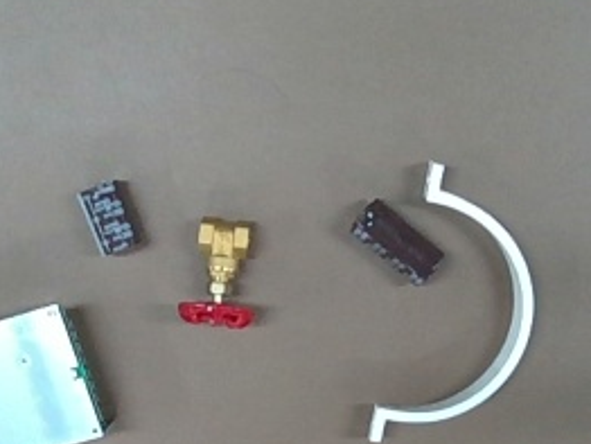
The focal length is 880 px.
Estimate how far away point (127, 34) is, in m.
0.59
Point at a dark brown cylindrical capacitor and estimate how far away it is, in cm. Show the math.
Location: (398, 237)
Edge pixels: (362, 212), (433, 274)
Apparent span = sqrt((433 - 362)^2 + (274 - 212)^2) = 94 px
Physical span: about 6.4 cm
Distance = focal length * physical span / apparent span = 880 * 6.4 / 94 = 59.9 cm
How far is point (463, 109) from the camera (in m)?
0.59
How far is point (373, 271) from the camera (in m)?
0.62
